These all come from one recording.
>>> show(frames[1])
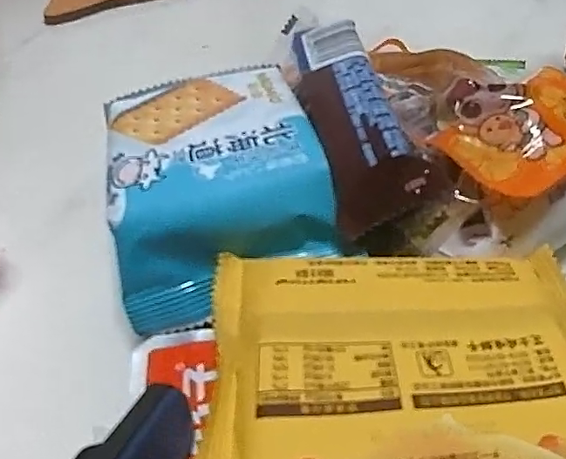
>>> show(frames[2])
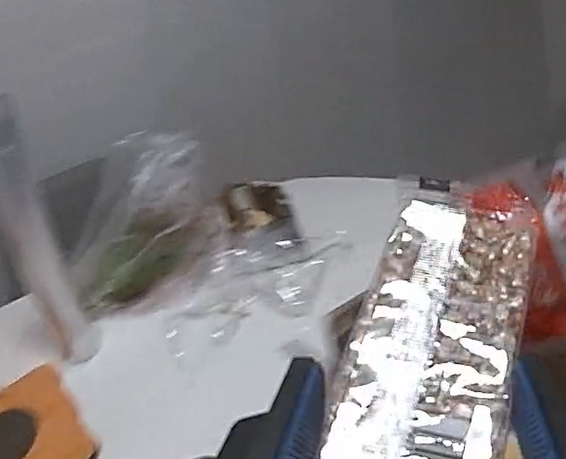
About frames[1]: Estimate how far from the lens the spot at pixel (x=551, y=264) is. 141mm
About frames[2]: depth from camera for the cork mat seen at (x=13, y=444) 461mm
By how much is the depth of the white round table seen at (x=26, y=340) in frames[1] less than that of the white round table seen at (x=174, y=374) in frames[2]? 360mm
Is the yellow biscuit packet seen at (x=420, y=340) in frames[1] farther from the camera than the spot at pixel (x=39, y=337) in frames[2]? no
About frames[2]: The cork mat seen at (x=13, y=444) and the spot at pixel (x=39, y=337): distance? 205mm
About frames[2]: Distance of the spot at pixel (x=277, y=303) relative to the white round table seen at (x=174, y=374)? 144mm
